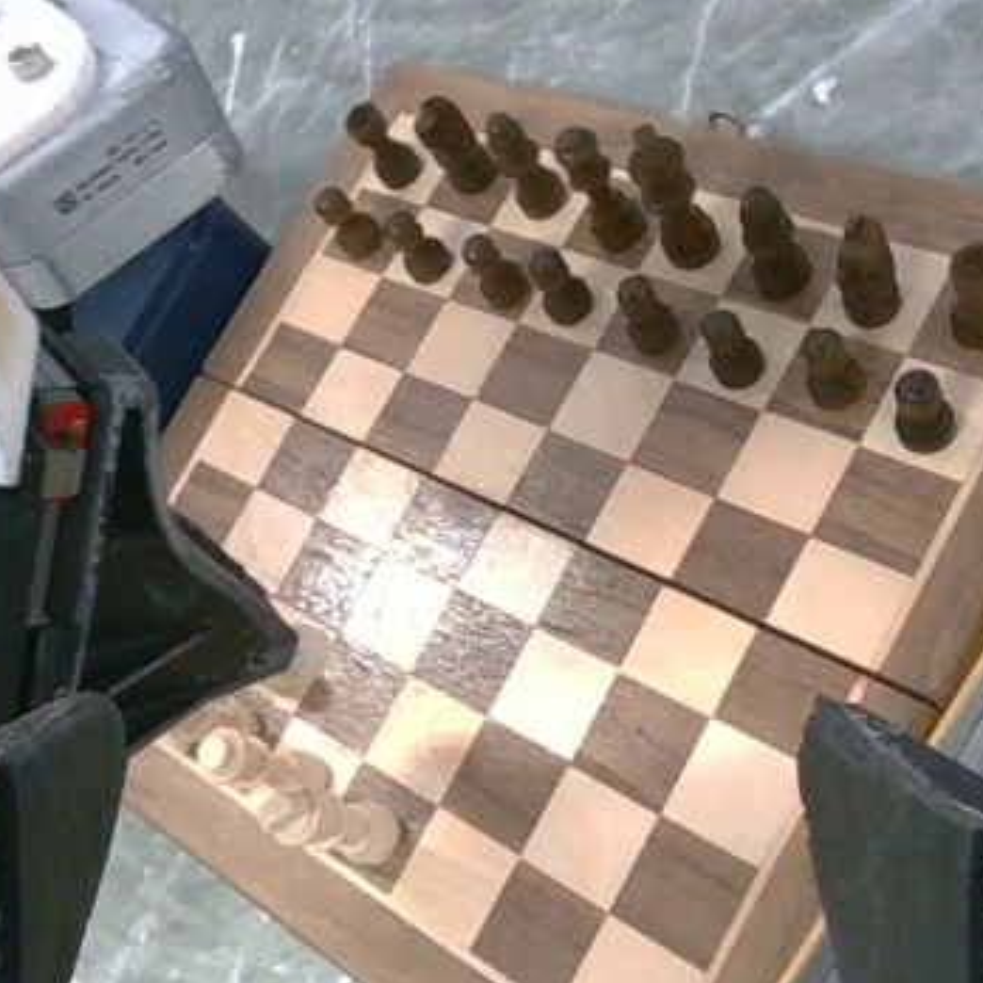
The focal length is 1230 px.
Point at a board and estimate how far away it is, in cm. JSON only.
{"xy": [611, 555], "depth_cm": 36.4}
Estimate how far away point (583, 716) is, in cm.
35.2
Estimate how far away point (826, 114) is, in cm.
41.4
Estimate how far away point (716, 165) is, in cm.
39.5
